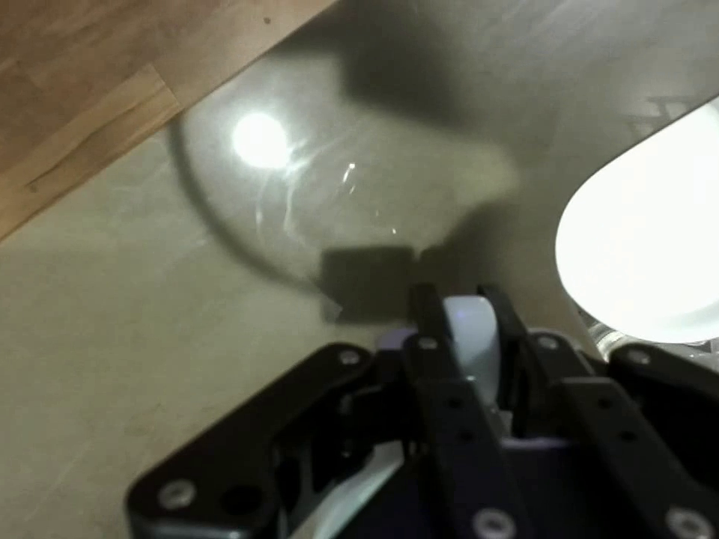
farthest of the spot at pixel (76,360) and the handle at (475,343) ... The spot at pixel (76,360).
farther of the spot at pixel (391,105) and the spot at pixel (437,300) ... The spot at pixel (391,105).
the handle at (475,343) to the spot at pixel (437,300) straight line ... 1.7 centimeters.
